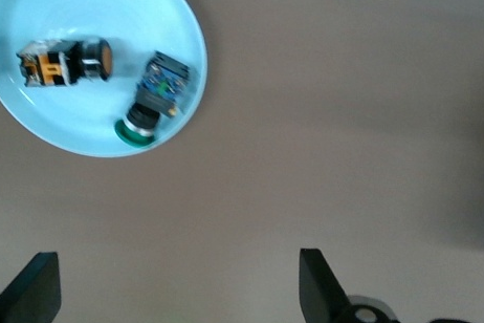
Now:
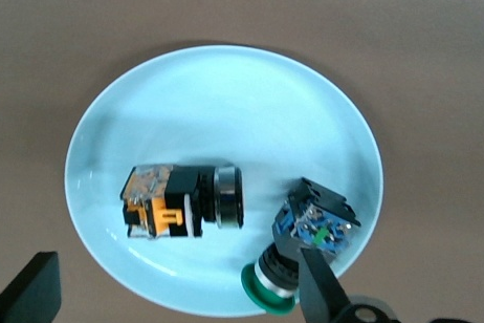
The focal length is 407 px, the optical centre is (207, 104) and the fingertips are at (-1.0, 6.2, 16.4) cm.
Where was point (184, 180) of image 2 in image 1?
[64, 45]
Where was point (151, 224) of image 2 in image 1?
[40, 76]
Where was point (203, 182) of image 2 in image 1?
[76, 46]
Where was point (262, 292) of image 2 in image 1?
[129, 134]
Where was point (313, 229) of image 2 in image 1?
[157, 82]
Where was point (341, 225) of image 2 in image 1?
[177, 81]
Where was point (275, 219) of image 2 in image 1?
[136, 83]
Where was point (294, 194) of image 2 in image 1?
[148, 62]
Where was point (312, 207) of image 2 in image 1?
[155, 65]
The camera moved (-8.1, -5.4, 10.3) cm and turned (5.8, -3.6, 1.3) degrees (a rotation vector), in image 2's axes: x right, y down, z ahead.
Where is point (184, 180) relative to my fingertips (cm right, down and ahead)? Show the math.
Match in image 1: (64, 45)
Lens distortion: small
Corrected for the turn = (64, 45) rotated by (-5.8, 3.6, -1.3) degrees = (92, 90)
Shift in x = 92 - 184 = -92 px
Pixels from centre = 92 - 207 = -115 px
Depth = (focal length * move right - pixels from centre * move ahead) / shift = (407 * (-8.1) - (-115) * 10.3) / (-92) = (-3296.7 - (-1184.5)) / (-92) = -2112.2 / (-92) = 23.0 cm
Right of the camera = (x - centre x) * depth / focal length = (184 - 207) * 23.0 / 407 = -1.3 cm
Down from the camera = (y - centre y) * depth / focal length = (180 - 104) * 23.0 / 407 = 4.3 cm
Offset = (right, down, depth) - fingertips = (-1.3, 4.3, 23.0) - (-1.0, 6.2, 16.4) = (-0.3, -1.9, 6.6) cm
If I closed now, would that point be between the fingertips? no
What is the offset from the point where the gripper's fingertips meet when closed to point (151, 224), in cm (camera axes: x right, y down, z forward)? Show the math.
Match in image 1: (40, 76)
Lens distortion: small
Corrected for the turn = (40, 76) rotated by (-5.8, 3.6, -1.3) degrees = (69, 121)
Shift in y = 121 - 224 = -103 px
Pixels from centre = 121 - 104 = 17 px
Depth = (focal length * move down - pixels from centre * move ahead) / shift = (407 * (-5.4) - 17 * 10.3) / (-103) = (-2197.8 - 175.1) / (-103) = -2372.9 / (-103) = 23.0 cm
Right of the camera = (x - centre x) * depth / focal length = (151 - 207) * 23.0 / 407 = -3.2 cm
Down from the camera = (y - centre y) * depth / focal length = (224 - 104) * 23.0 / 407 = 6.8 cm
Offset = (right, down, depth) - fingertips = (-3.2, 6.8, 23.0) - (-1.0, 6.2, 16.4) = (-2.2, 0.6, 6.6) cm
If I closed now, would that point be between the fingertips? no
